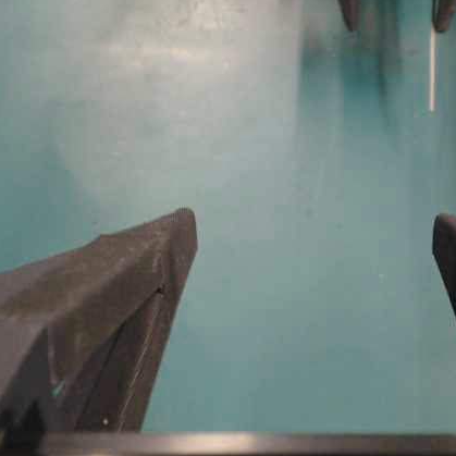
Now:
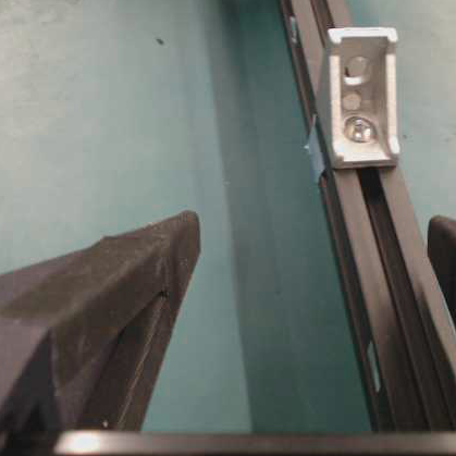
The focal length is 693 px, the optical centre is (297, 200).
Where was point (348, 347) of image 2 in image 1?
out of view
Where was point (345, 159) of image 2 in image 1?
out of view
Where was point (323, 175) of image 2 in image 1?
out of view
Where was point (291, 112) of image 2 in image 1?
out of view
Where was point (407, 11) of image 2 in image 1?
out of view
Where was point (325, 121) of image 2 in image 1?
out of view
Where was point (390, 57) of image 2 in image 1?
out of view
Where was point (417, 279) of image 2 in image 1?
out of view
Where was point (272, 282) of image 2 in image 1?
out of view
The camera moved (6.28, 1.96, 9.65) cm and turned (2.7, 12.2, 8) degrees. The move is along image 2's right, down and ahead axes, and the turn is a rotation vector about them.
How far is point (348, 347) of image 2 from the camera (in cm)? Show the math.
In image 1: out of view, so can't triangulate
Depth ≈ 19.8 cm
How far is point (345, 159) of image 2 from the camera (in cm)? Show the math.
In image 1: out of view, so can't triangulate
Depth ≈ 19.0 cm
